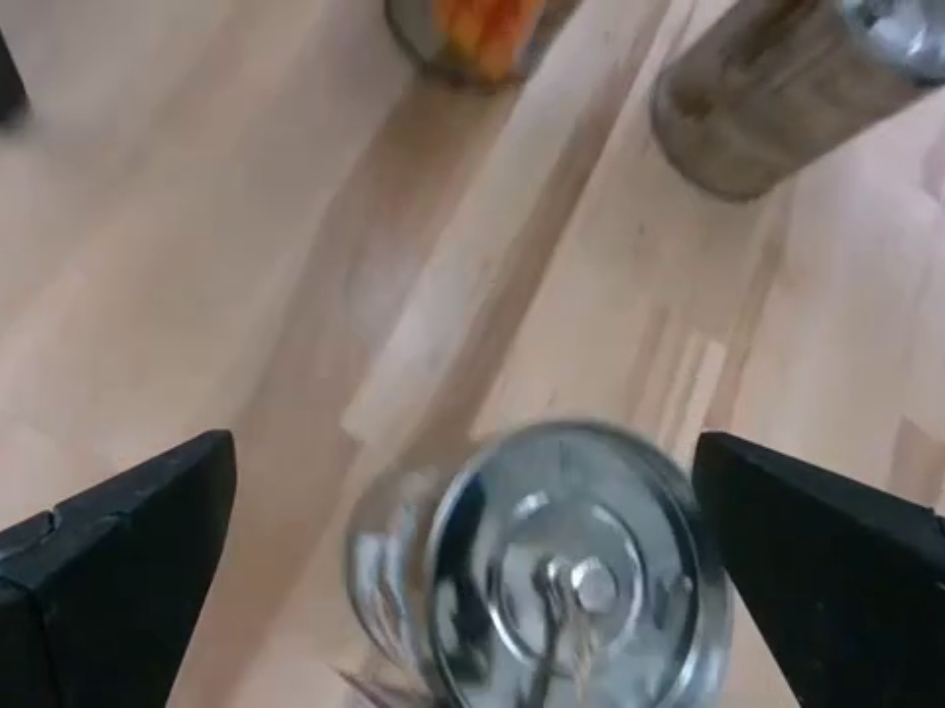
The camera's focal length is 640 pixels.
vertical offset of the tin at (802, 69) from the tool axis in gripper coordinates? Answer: Up by 7.6 cm
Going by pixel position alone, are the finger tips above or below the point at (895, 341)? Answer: Below
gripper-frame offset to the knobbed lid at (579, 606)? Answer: Right by 2.9 cm, down by 4.5 cm, forward by 1.8 cm
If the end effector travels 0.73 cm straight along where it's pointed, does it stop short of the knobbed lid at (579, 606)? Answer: Yep
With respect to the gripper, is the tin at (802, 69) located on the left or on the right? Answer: Right
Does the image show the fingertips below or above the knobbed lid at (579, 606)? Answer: Above
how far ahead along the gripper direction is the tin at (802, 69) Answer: 15.0 cm
